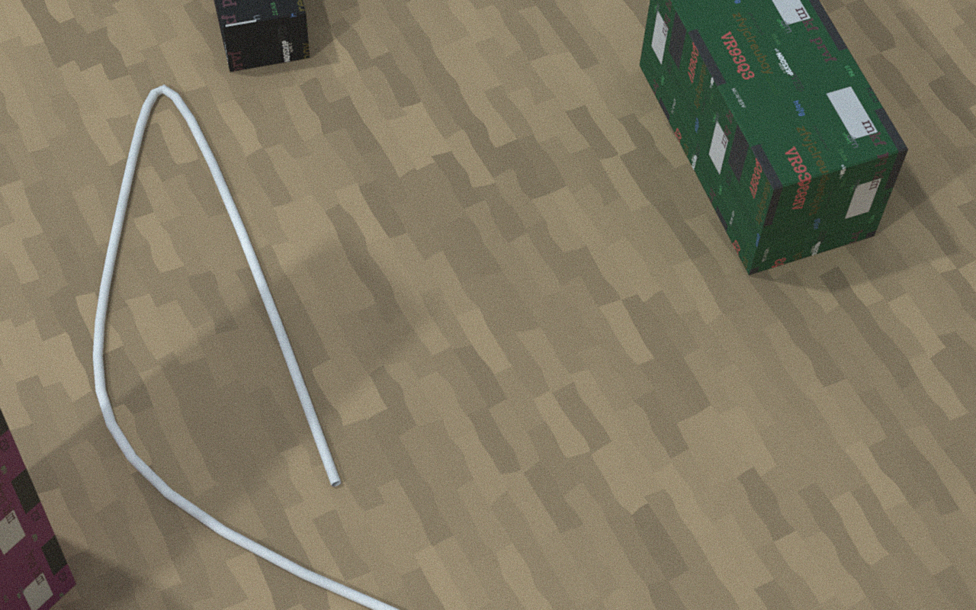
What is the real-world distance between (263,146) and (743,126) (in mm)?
244

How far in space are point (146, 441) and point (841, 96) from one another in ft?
1.181

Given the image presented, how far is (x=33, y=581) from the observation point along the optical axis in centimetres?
75.6

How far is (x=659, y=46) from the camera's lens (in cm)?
90.9

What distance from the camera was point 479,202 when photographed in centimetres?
90.1

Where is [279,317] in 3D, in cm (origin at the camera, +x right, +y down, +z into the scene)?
(-9.9, 0.6, 86.0)

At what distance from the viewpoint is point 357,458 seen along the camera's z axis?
82.7cm

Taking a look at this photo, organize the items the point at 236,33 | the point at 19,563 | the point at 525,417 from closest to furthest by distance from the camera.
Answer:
the point at 19,563 → the point at 525,417 → the point at 236,33

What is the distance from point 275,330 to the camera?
0.856m

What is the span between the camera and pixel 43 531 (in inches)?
28.92

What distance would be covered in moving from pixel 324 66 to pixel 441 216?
11.1 cm

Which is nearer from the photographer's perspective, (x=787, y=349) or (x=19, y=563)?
(x=19, y=563)

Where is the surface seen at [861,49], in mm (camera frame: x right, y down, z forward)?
(198, -135, 959)

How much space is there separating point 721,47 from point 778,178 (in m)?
0.078

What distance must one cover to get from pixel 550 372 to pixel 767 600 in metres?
0.147

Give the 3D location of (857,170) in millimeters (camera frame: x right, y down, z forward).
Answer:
(170, -62, 833)

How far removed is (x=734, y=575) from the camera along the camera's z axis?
0.803 metres

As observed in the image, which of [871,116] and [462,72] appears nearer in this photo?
[871,116]

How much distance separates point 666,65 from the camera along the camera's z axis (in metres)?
0.907

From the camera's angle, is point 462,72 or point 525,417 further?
point 462,72

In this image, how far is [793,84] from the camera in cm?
85.1

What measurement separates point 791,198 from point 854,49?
162 mm

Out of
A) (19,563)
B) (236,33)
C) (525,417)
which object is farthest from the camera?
(236,33)
